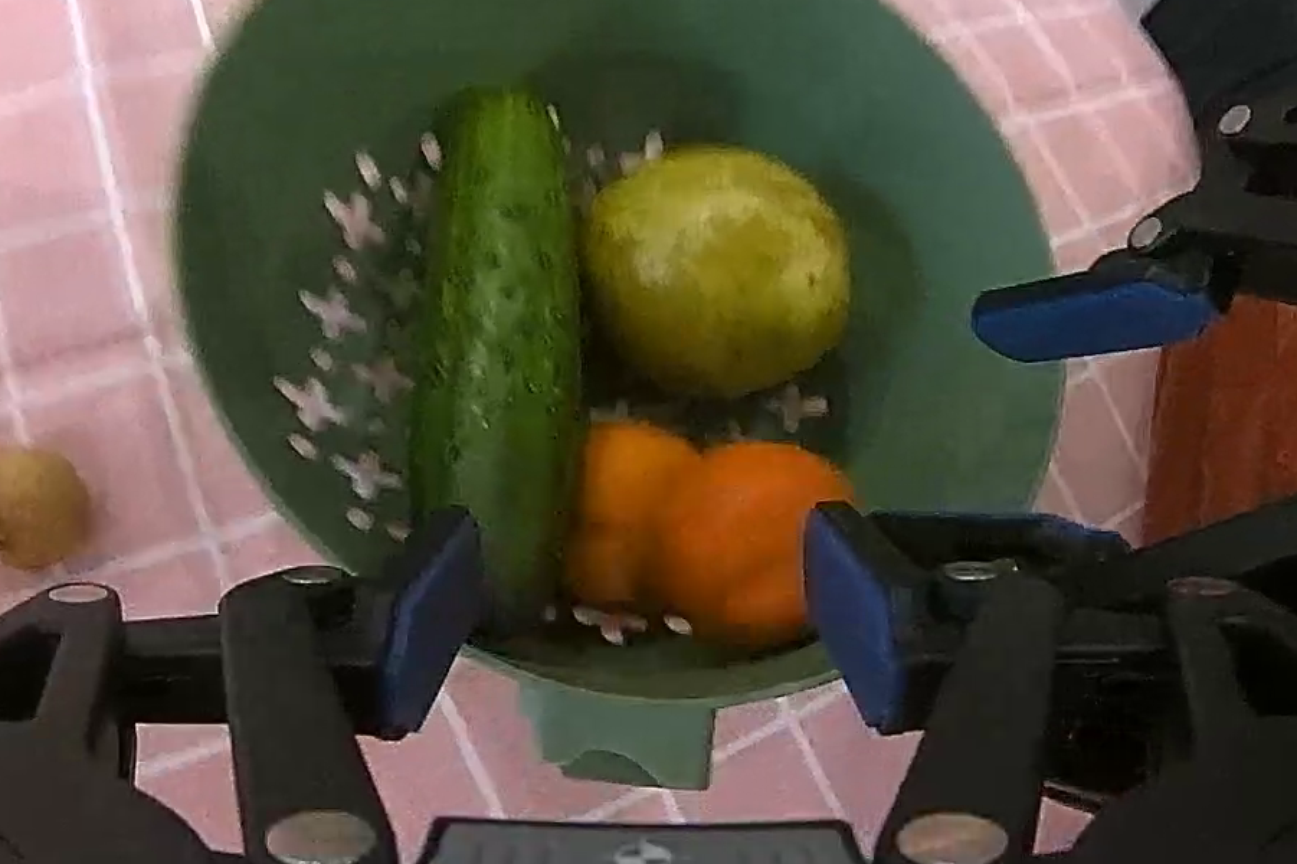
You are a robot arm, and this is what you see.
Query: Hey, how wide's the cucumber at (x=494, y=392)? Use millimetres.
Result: 34 millimetres.
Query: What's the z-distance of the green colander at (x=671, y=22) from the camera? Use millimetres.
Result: 285 millimetres.
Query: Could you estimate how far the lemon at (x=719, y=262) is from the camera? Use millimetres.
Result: 241 millimetres.
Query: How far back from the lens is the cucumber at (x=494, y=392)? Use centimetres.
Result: 21.3 centimetres.
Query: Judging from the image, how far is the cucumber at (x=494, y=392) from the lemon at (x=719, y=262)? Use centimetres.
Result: 6.0 centimetres.
